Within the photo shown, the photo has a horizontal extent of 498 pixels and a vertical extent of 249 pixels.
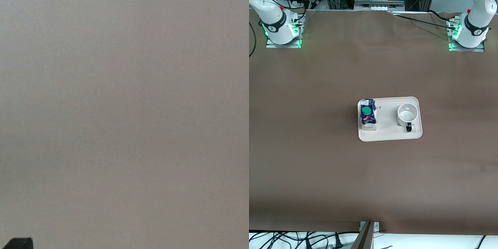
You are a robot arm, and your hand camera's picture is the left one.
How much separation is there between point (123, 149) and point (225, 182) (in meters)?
0.146

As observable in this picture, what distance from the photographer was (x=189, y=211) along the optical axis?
598 millimetres

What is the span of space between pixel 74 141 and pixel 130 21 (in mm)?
180

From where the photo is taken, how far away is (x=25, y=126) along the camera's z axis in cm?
60.7

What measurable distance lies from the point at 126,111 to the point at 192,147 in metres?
0.101

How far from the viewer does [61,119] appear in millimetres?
596

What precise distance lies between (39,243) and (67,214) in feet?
0.210

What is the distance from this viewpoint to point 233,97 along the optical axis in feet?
1.799

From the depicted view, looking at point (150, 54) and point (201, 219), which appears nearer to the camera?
point (150, 54)

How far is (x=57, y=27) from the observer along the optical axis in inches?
22.26

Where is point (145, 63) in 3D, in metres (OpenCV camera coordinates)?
(0.029, -0.080, 0.557)

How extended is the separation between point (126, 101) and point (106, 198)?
0.142 m

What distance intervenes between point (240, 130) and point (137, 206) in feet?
0.590

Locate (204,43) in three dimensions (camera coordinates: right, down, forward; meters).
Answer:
(0.103, -0.105, 0.538)

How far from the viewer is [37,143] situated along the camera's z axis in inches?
24.05

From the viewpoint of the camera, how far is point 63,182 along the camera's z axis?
24.35 inches

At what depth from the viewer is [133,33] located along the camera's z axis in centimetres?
55.0

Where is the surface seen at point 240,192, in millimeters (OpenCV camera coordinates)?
(160, 94, 579)

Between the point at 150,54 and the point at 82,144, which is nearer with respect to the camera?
the point at 150,54

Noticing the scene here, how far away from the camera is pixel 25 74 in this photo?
589 mm
